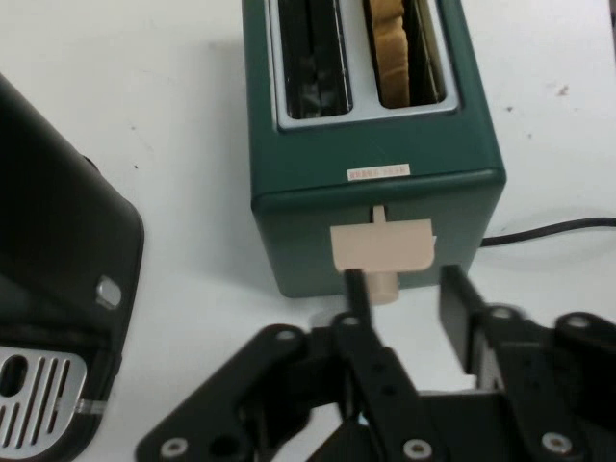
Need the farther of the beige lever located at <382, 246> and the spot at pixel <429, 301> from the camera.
the spot at pixel <429, 301>
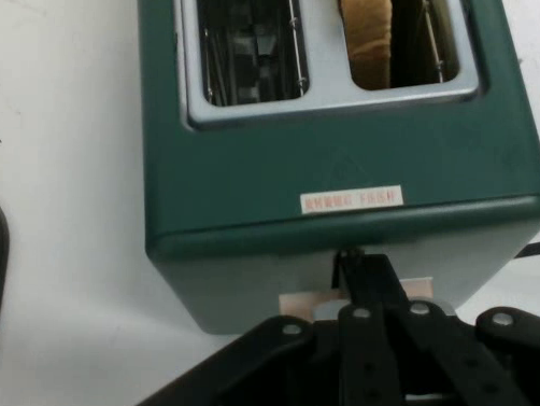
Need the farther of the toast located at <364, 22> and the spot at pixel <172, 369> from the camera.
the spot at pixel <172, 369>
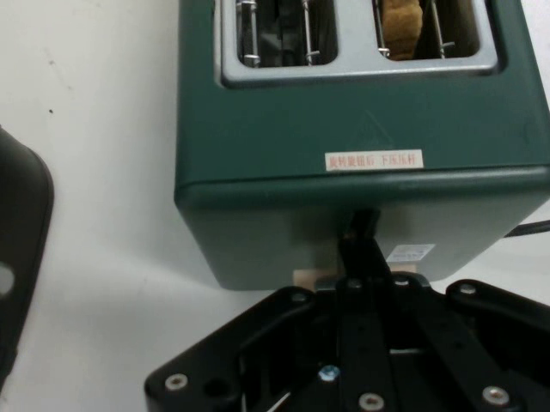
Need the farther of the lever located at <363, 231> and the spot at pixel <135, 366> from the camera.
the spot at pixel <135, 366>
